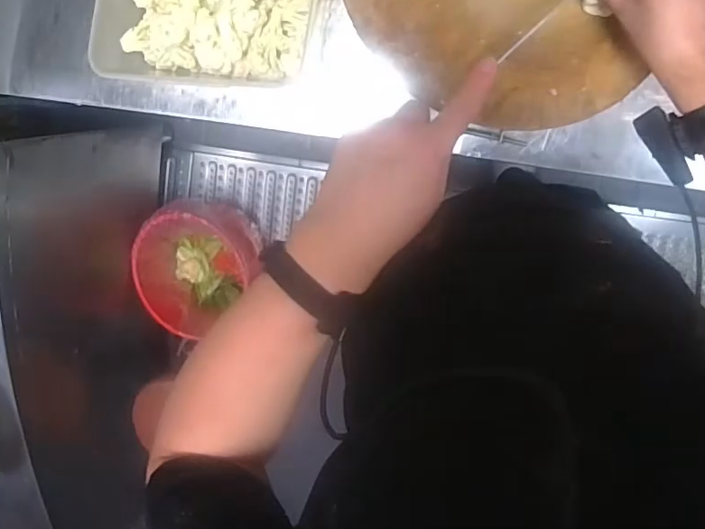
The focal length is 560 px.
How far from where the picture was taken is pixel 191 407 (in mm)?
375

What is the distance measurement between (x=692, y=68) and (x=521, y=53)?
0.594 ft

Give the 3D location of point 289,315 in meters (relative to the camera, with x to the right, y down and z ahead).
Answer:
(-0.044, 0.035, 0.386)

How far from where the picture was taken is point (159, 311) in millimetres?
1236

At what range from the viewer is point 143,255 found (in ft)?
3.817

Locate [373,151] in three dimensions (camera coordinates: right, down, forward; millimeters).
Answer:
(14, -78, 381)

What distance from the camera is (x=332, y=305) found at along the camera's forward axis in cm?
40.0

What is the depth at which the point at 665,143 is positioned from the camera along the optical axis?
39.9 centimetres

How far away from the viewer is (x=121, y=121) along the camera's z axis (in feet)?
3.212

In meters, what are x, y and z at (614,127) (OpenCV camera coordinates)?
(0.307, -0.161, 0.593)

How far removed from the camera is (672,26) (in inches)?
13.76

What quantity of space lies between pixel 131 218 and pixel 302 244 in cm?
93.4

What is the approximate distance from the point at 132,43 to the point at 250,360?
0.379m

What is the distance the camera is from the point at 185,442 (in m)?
0.373

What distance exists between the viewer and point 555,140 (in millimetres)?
608

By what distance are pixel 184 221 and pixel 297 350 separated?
2.704 feet
